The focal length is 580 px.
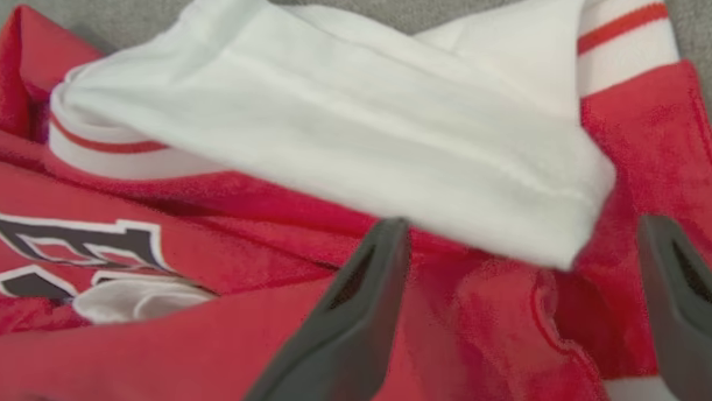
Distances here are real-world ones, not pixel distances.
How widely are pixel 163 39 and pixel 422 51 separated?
64mm

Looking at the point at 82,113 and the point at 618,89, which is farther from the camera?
the point at 82,113

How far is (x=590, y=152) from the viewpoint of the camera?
97 millimetres

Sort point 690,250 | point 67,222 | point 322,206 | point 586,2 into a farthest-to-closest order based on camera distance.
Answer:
point 67,222 → point 322,206 → point 586,2 → point 690,250

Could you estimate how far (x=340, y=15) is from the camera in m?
0.139

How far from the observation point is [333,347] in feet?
0.267

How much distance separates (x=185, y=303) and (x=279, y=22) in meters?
0.072

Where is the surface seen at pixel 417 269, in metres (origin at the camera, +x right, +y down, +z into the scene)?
(0.012, 0.014, 0.112)

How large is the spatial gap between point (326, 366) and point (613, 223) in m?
0.063

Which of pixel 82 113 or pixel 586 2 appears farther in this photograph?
pixel 82 113

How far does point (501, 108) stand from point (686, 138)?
1.40 inches

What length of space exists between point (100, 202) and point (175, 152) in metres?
0.026

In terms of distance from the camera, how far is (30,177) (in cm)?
16.7

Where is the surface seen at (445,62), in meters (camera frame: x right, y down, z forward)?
(0.019, -0.029, 0.119)

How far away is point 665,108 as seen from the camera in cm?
9.7

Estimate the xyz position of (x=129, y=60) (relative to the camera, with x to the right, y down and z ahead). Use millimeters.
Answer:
(-52, -33, 149)

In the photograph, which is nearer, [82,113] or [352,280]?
[352,280]

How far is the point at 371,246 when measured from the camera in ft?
0.326

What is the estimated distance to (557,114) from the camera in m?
0.104

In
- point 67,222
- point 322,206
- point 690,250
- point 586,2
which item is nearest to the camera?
point 690,250

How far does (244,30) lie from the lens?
0.466ft

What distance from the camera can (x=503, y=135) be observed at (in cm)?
10.4

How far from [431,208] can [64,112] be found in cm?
9.8
